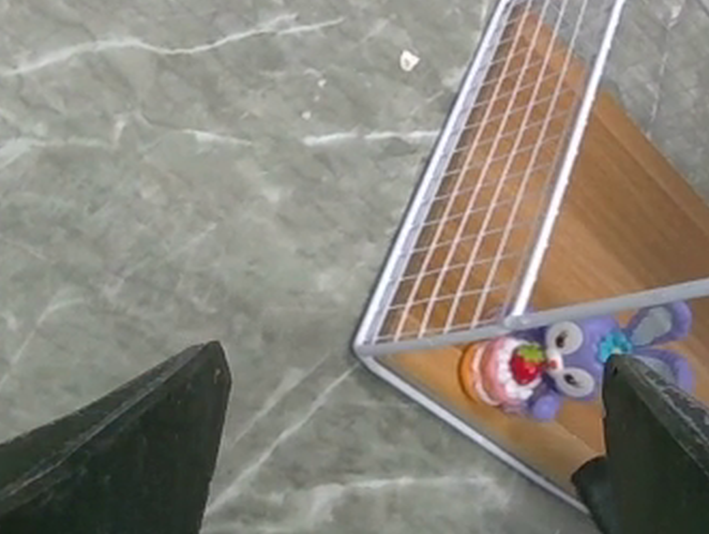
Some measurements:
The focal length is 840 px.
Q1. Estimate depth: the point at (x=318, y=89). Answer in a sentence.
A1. The point at (x=318, y=89) sits about 0.326 meters away.

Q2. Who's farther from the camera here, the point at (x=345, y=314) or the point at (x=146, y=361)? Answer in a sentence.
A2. The point at (x=345, y=314) is deeper.

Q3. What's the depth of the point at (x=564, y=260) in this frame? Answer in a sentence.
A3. It's roughly 0.374 meters from the lens.

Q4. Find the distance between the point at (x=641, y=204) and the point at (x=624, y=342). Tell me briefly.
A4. About 0.137 meters.

